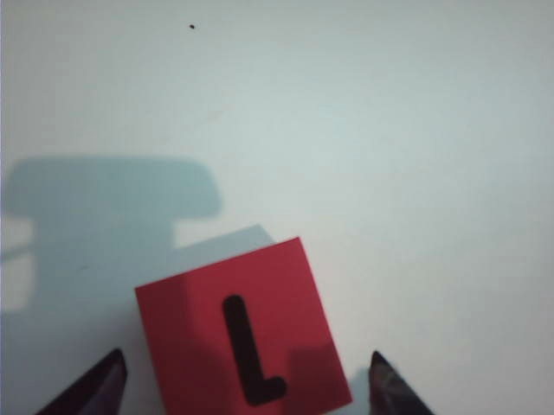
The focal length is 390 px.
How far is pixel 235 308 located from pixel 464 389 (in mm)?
116

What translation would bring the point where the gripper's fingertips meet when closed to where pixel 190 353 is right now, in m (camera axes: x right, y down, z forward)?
(-0.017, 0.003, 0.015)

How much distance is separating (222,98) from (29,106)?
0.082 m

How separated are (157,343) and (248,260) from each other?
0.111 ft

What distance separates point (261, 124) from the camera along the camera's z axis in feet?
0.595

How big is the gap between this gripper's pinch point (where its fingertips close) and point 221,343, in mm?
20

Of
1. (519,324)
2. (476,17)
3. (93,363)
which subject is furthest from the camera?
(476,17)

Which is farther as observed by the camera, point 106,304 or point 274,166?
point 274,166

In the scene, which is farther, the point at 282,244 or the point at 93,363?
the point at 93,363

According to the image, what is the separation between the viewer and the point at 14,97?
170 millimetres

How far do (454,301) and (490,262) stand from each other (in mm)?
26

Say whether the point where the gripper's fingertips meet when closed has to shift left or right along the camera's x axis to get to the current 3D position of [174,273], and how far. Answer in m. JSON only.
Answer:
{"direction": "left", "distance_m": 0.036}

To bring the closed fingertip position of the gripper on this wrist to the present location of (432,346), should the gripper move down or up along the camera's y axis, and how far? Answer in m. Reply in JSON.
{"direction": "down", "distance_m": 0.022}

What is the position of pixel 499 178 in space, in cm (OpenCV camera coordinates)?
(10.4, -1.5, 19.1)

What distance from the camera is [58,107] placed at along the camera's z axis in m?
0.171

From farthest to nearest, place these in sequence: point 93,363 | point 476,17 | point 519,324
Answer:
point 476,17, point 519,324, point 93,363

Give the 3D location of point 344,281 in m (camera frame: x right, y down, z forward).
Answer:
(0.026, 0.032, 0.172)

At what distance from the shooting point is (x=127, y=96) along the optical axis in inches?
6.93

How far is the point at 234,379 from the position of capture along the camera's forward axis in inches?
4.37

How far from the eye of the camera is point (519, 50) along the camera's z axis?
0.679ft

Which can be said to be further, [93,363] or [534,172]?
[534,172]

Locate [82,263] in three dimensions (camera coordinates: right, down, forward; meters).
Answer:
(-0.082, 0.022, 0.160)

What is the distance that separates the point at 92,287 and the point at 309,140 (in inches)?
4.40

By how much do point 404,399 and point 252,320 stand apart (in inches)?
1.91

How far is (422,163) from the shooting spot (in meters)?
0.187

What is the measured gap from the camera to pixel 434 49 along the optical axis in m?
0.201

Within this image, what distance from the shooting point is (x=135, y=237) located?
0.540 feet
